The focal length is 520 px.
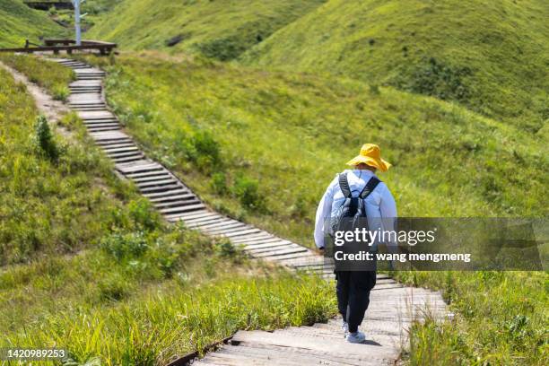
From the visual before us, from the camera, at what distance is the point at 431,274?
329 inches

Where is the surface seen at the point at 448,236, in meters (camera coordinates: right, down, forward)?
(4.42, 1.36, 13.17)

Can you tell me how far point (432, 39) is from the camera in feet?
161

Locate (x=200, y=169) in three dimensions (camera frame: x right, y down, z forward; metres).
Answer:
(-2.60, -0.46, 18.19)

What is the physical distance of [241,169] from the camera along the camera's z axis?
19.2 meters

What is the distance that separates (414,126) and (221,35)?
40.3 m

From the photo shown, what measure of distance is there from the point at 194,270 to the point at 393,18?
47.7 meters

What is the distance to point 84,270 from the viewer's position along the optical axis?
36.9 feet

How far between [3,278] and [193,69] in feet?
85.4

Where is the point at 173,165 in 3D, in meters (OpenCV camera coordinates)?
(-3.44, -0.60, 17.64)

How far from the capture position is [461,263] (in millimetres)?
9734

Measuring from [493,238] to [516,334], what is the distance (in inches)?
355

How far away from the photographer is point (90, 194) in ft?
48.1

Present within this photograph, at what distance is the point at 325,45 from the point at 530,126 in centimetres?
2313

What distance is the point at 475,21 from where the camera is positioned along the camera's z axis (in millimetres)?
51812

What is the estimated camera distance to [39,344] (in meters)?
4.75

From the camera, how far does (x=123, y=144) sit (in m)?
18.3

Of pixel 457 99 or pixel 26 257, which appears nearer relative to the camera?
pixel 26 257

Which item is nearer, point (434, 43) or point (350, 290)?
point (350, 290)

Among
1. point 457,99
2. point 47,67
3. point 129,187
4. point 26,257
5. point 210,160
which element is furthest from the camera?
point 457,99

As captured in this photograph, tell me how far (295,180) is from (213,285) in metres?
10.4

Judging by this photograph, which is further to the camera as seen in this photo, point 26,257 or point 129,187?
point 129,187

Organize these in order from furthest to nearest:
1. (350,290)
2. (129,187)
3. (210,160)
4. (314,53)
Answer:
(314,53) > (210,160) > (129,187) > (350,290)
